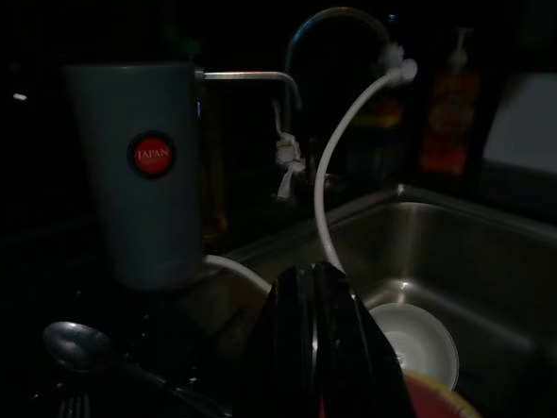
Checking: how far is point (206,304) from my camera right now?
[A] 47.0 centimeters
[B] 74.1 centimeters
[A]
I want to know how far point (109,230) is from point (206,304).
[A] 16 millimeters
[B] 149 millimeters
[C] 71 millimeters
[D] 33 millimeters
[B]
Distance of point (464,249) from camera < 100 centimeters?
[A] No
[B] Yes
[B]
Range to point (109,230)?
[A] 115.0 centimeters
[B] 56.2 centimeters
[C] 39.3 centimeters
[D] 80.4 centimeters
[C]
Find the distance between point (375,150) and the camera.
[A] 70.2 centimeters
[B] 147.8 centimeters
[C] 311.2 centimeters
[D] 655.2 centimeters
[A]
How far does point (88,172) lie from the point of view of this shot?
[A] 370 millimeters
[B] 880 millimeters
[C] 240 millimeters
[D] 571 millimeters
[A]
